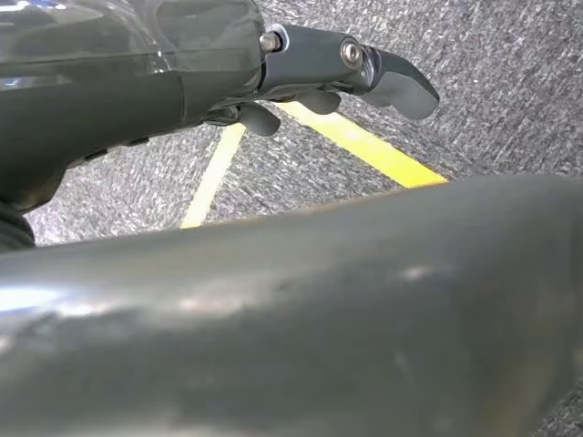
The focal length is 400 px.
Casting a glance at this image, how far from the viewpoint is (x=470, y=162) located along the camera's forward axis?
55.4 cm

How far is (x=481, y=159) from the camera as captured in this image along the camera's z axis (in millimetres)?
547

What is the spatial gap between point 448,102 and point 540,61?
0.125 meters

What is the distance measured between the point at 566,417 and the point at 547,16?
547 mm

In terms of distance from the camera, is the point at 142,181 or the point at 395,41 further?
the point at 142,181

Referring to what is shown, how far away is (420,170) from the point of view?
597 mm

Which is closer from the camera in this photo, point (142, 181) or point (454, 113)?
point (454, 113)

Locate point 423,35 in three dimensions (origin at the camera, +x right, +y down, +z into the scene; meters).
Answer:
(0.194, -0.268, 0.568)

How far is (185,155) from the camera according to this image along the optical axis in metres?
0.853

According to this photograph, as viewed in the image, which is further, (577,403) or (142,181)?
(142,181)

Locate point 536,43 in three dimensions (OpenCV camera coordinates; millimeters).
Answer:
(326, -233, 502)

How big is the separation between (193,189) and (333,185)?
0.330 meters

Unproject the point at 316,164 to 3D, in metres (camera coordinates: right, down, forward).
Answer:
(0.045, -0.094, 0.688)

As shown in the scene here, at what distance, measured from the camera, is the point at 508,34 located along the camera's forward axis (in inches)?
20.33

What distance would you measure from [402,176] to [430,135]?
0.249 feet

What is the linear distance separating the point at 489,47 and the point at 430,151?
0.160m

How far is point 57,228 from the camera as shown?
1.057 meters

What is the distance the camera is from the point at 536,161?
1.690 feet

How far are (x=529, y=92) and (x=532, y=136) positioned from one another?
0.059 m

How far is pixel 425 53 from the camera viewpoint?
0.569m

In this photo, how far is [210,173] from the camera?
0.810m
